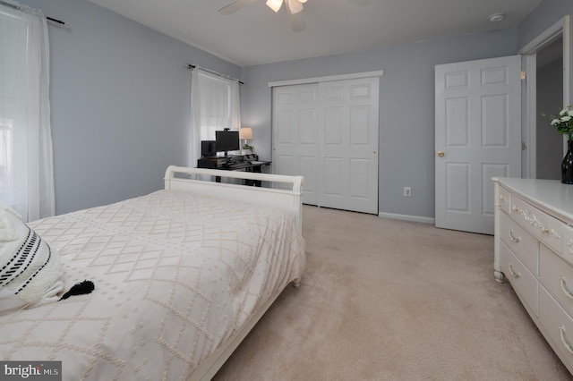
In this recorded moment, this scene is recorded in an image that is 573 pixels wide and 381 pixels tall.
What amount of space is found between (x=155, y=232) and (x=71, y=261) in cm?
40

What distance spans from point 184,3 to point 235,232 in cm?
264

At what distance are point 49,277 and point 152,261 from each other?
12.1 inches

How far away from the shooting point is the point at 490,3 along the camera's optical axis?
2811mm

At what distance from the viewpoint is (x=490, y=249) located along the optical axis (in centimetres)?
285

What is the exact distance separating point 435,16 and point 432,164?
178 cm

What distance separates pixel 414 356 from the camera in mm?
1405

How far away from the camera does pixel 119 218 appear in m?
1.66

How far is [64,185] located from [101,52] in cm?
143

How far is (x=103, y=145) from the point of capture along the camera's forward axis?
2.97 metres

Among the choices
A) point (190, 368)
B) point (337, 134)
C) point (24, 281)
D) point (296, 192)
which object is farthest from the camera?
point (337, 134)

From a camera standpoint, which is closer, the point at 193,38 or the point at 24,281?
the point at 24,281

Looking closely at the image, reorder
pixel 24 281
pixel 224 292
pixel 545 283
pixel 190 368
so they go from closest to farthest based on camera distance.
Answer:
pixel 24 281
pixel 190 368
pixel 224 292
pixel 545 283

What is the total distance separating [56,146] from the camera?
2609mm

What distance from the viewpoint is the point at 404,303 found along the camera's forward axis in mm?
1882

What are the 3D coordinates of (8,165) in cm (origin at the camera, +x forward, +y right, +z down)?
(231, -231, -21)

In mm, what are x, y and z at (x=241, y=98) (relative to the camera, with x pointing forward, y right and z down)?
(5160, -840, -1705)

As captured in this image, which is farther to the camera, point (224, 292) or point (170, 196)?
point (170, 196)

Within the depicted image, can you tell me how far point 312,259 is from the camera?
2.59 m

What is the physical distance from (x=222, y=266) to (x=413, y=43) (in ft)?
13.4

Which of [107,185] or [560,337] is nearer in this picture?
[560,337]

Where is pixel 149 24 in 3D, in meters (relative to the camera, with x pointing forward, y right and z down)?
(3.31, -1.64, -1.98)

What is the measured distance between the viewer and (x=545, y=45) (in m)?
2.80
